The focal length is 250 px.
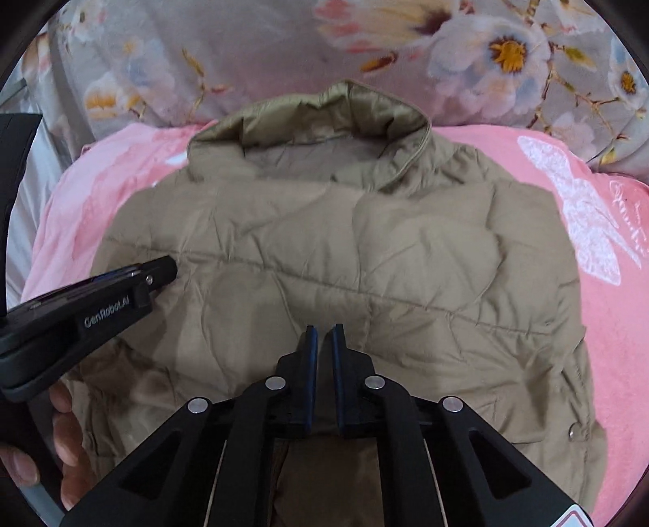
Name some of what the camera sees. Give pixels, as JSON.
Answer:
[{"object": "pink blanket", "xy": [633, 227]}]

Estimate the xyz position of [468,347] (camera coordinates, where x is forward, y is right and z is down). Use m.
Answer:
(0.107, 0.071, 0.037)

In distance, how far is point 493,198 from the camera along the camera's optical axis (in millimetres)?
161

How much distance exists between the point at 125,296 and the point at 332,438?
108 millimetres

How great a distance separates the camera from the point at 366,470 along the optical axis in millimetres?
84

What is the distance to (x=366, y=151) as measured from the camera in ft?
0.778

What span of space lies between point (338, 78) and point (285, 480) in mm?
416

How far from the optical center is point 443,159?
19.9cm

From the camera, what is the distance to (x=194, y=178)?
0.219 meters

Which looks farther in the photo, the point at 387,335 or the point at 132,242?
the point at 132,242

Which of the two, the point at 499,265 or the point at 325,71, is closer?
the point at 499,265

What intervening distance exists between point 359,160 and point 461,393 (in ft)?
0.713

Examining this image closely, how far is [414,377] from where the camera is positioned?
0.339 feet

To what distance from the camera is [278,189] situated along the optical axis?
0.537ft

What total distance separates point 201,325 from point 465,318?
0.140 meters

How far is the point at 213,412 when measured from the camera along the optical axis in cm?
6.3

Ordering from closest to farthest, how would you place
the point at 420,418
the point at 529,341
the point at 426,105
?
1. the point at 420,418
2. the point at 529,341
3. the point at 426,105

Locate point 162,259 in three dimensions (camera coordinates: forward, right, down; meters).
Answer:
(0.135, -0.103, -0.008)
